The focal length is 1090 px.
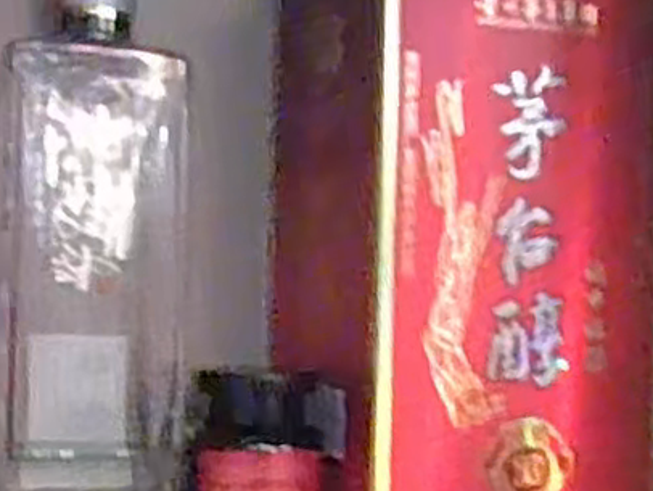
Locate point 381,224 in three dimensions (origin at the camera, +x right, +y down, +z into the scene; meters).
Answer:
(0.019, -0.007, 0.391)

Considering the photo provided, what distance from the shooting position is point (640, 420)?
0.428 meters

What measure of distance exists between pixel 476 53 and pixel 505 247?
70 mm

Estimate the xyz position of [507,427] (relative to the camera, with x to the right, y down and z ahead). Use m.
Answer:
(0.065, 0.066, 0.403)

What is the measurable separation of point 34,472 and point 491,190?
0.695ft

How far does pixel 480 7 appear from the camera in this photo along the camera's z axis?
1.331 feet

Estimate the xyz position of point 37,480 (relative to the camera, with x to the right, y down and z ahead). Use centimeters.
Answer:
(-11.7, 9.6, 43.2)

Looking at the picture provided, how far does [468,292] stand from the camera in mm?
399

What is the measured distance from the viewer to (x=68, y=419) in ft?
1.440

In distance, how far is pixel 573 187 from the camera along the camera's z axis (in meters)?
0.416

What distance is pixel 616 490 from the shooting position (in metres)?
0.419

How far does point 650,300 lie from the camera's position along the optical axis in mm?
429

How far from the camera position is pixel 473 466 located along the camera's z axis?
1.308ft

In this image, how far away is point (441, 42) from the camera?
1.307 ft

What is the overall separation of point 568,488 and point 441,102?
5.86 inches

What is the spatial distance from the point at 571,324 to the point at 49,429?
0.688 feet

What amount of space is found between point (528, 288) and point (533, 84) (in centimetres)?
7.5

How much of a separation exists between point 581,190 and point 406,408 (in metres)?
0.105
